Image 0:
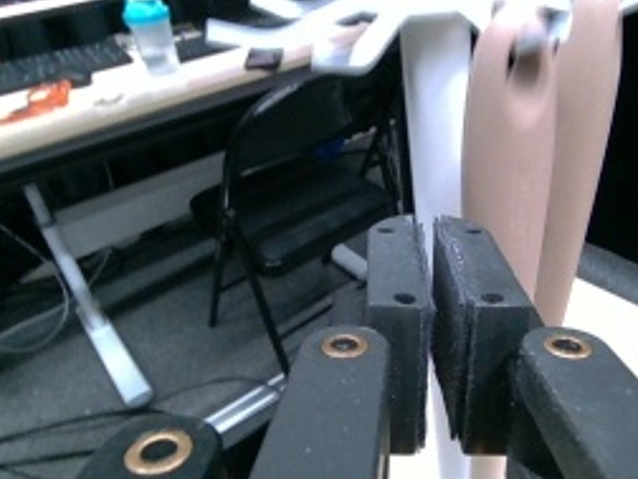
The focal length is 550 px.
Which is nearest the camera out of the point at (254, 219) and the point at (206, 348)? The point at (254, 219) is closer.
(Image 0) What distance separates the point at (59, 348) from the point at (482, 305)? 6.0 ft
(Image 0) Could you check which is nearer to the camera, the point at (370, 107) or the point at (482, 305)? The nearer one is the point at (482, 305).
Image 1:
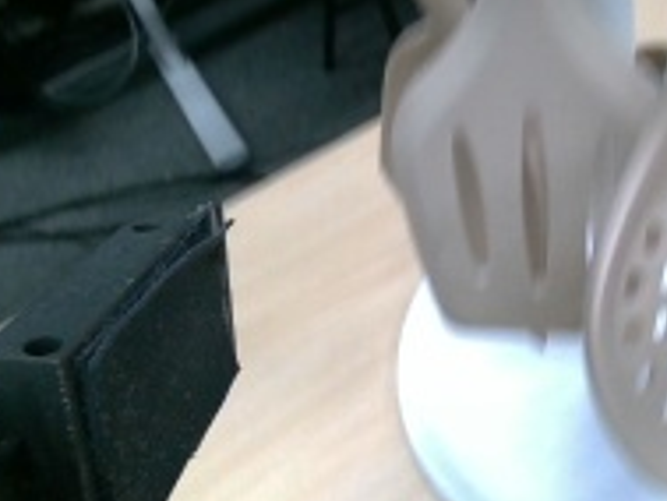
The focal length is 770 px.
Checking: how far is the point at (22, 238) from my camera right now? Approximately 5.2 ft.
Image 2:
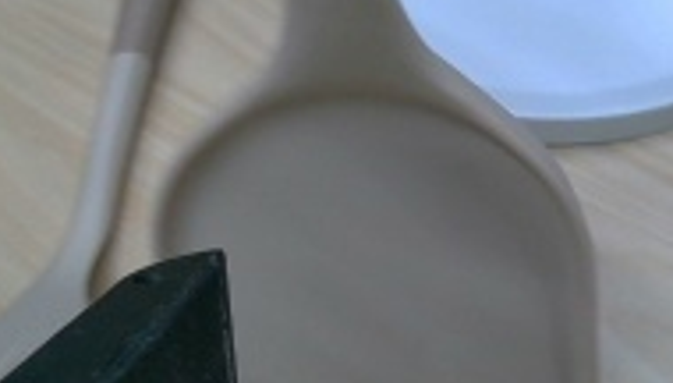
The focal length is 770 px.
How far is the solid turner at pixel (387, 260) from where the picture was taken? Around 0.5 ft.
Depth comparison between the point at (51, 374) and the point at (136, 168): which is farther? The point at (136, 168), it's more distant.
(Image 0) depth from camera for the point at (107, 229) About 5.5 ft.
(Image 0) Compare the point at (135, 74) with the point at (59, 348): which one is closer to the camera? the point at (135, 74)
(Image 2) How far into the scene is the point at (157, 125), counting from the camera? Depth: 0.9 ft.
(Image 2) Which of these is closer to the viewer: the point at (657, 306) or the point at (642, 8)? The nearer one is the point at (657, 306).
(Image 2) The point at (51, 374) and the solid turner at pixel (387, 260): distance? It's about 0.3 ft.
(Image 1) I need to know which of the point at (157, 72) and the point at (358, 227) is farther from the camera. The more distant is the point at (157, 72).
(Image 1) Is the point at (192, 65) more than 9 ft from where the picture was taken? No
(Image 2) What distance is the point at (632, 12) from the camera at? 0.8 ft from the camera.
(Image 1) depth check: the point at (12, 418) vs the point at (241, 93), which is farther Probably the point at (241, 93).
